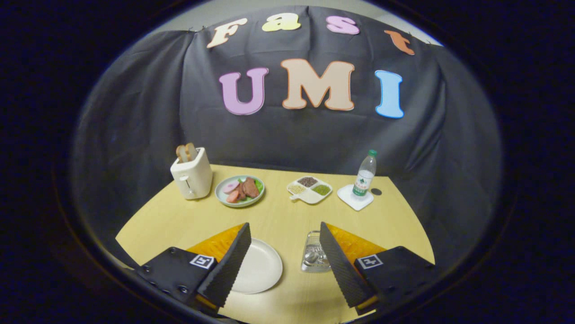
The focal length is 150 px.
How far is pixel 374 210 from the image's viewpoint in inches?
18.51

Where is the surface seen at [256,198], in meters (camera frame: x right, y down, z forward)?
(-0.129, 0.133, 0.534)

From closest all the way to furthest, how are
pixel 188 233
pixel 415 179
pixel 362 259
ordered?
pixel 362 259, pixel 188 233, pixel 415 179

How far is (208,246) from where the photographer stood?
0.084m

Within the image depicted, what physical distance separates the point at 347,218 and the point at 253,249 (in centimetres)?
32.7

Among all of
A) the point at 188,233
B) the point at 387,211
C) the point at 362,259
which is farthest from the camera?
the point at 387,211

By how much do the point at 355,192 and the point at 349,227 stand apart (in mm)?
166

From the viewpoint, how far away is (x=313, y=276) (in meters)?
0.259

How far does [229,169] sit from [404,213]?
3.057 feet

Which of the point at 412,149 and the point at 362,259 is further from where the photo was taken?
the point at 412,149

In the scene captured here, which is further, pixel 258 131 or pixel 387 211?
pixel 258 131

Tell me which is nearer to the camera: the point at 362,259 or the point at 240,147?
the point at 362,259

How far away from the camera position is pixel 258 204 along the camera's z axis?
21.32 inches

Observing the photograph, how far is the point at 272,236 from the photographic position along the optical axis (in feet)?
1.306

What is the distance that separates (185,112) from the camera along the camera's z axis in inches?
31.31

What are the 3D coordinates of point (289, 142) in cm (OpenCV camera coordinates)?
(-0.5, -16.0, 80.1)

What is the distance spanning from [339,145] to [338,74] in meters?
0.438

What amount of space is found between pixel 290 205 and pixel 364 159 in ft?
1.102

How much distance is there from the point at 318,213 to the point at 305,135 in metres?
0.470

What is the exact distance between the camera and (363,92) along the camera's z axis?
0.594 m

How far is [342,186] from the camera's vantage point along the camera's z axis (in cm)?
63.8

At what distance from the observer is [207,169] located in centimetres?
63.2

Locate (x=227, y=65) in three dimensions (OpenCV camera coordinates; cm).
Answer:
(-38.5, -71.2, 61.8)
